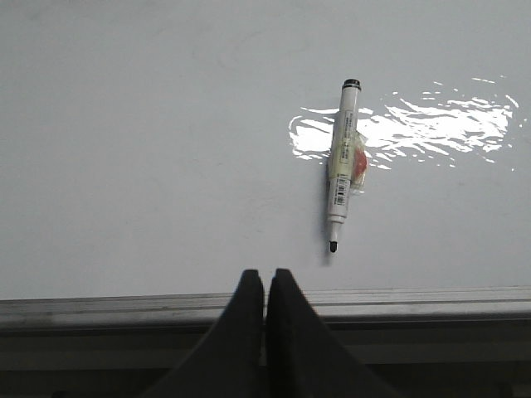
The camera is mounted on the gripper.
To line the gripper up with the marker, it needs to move 61 mm right.
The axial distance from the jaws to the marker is 199 mm.
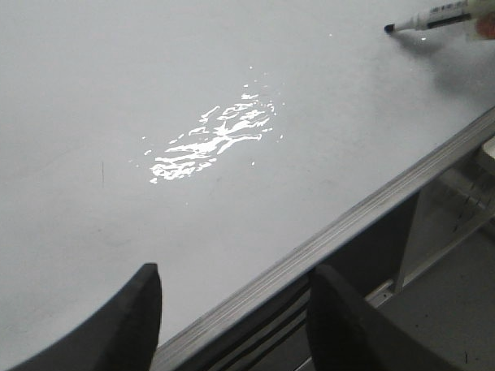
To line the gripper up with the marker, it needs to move 155 mm right.
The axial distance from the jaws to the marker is 221 mm.
